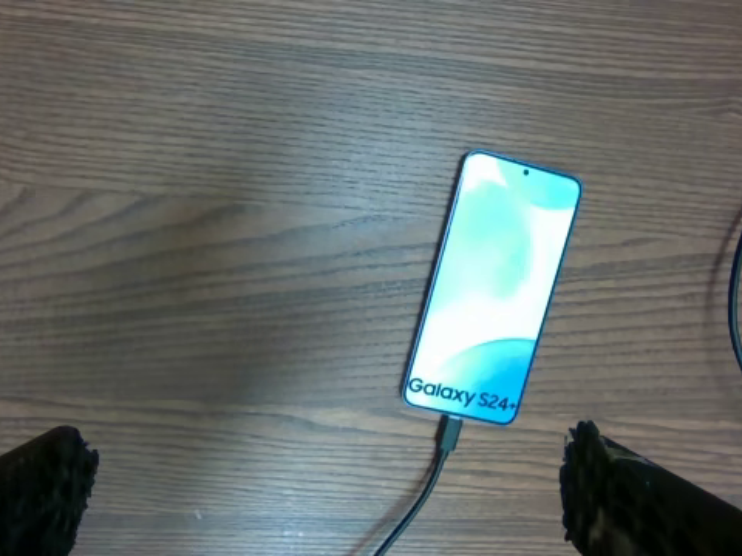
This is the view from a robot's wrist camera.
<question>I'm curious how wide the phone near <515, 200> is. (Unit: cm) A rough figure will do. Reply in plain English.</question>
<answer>Width-wise, the phone near <515, 200> comes in at 7 centimeters.</answer>
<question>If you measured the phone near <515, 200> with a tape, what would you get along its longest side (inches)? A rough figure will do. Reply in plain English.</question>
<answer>From one end to the other, the phone near <515, 200> is roughly 6 inches.</answer>
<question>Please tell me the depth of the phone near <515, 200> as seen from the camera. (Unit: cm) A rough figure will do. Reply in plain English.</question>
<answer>In this image, the depth of the phone near <515, 200> is roughly 30 centimeters.</answer>
